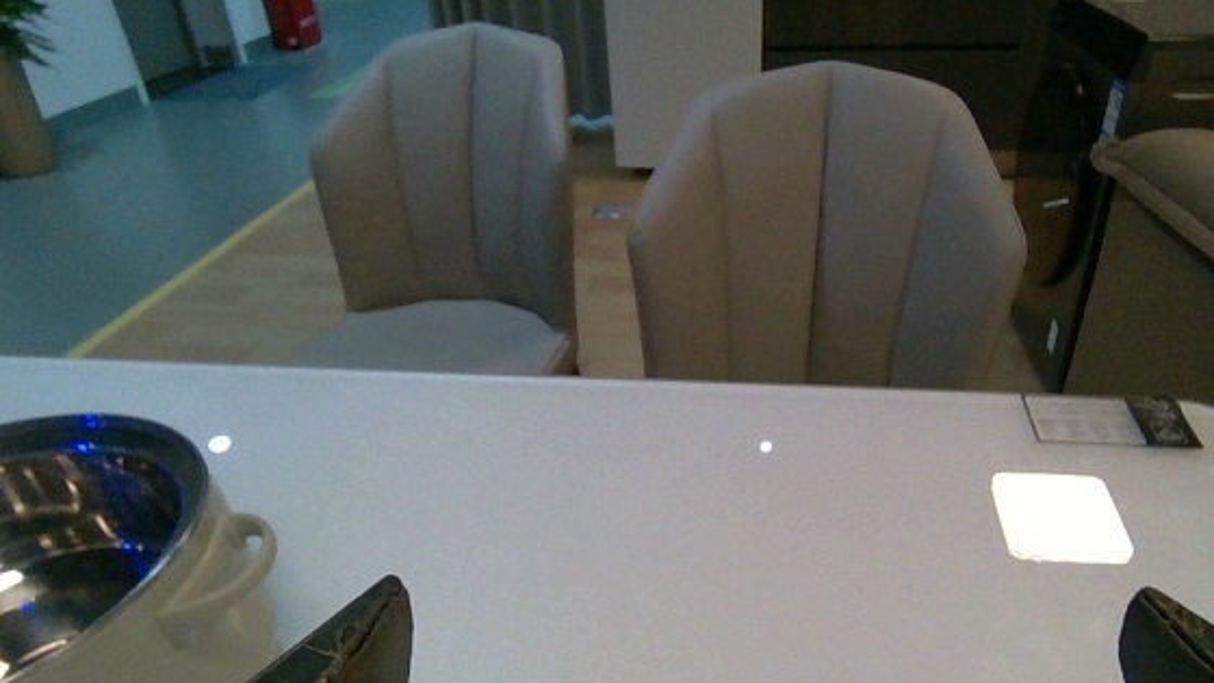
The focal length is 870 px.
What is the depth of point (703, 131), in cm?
98.7
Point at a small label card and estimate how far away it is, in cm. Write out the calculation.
Position in the image: (1063, 419)
Endpoints: (1029, 416), (1185, 423)
Size in the image = √((1185 − 1029)² + (423 − 416)²) = 156 px
True size ≈ 13.4 cm
Distance from the camera = focal length × true size ÷ size in the image = 870 × 13.4 ÷ 156 = 74.7 cm
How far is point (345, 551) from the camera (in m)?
0.619
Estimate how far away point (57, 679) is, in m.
0.359
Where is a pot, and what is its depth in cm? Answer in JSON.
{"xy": [137, 616], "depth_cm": 38.6}
